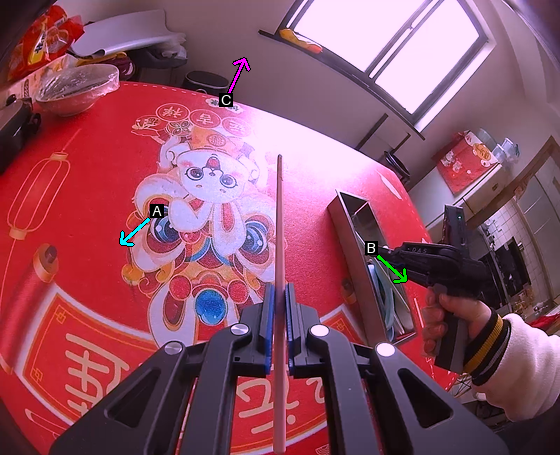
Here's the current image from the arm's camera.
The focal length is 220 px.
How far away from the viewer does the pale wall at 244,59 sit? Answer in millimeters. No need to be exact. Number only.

880

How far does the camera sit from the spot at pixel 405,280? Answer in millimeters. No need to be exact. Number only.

404

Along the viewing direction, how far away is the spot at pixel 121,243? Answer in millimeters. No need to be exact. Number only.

193

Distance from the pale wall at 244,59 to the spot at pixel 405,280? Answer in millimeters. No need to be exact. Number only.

1237

